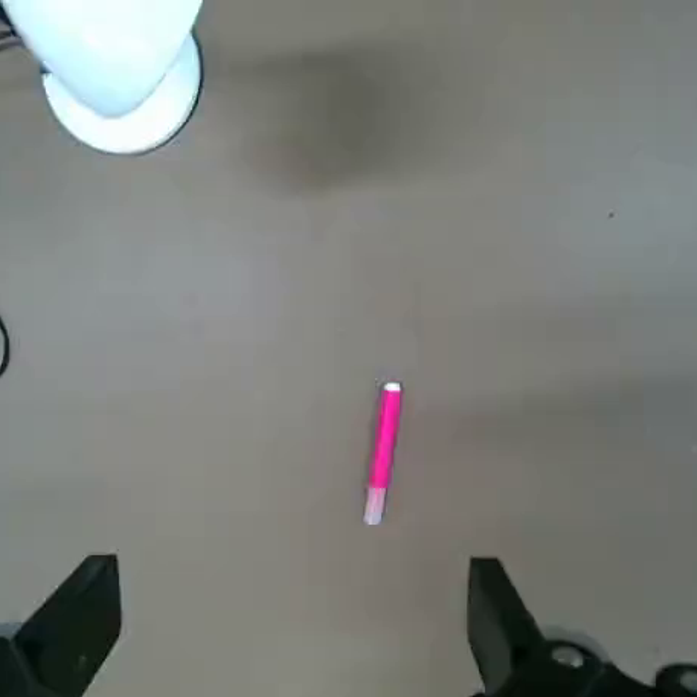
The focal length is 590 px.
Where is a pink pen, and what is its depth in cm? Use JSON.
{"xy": [389, 412], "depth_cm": 52.8}
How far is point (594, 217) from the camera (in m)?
0.51
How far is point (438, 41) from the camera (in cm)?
49.7
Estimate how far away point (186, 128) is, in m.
0.52
